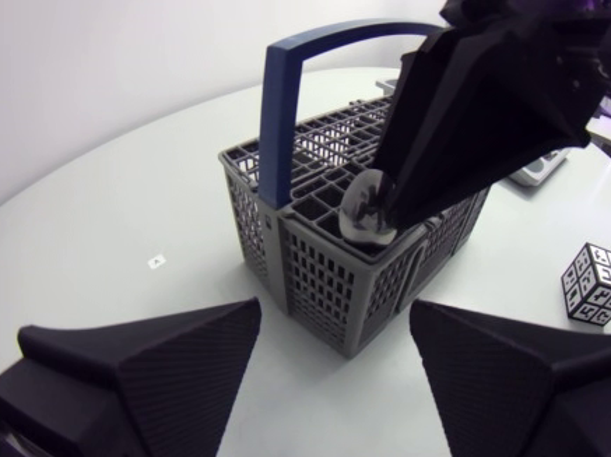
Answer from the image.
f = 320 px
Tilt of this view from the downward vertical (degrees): 47 degrees
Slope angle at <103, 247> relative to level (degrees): 0 degrees
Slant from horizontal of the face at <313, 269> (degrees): 87 degrees
